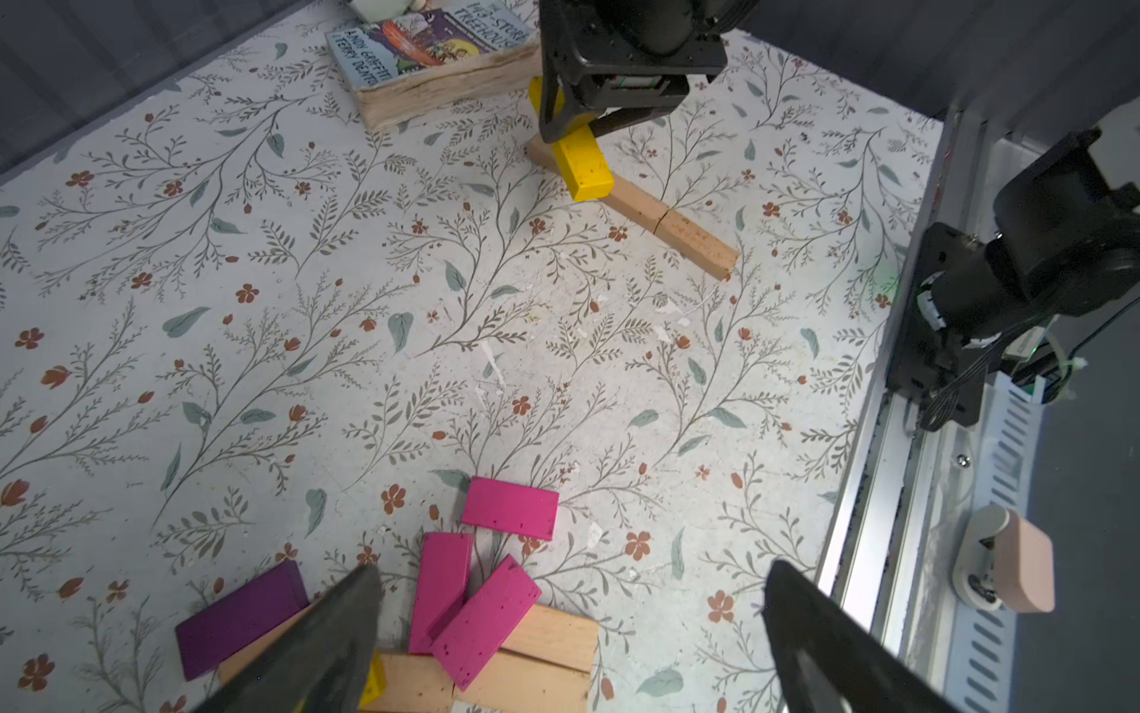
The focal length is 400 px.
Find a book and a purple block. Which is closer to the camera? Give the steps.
Book: pixel (432, 62), depth ≈ 39.9 cm
Purple block: pixel (241, 618), depth ≈ 22.6 cm
Depths: 22.6 < 39.9
Closer to the camera: purple block
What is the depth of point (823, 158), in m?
0.438
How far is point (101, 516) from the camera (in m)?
0.251
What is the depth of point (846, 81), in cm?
49.5
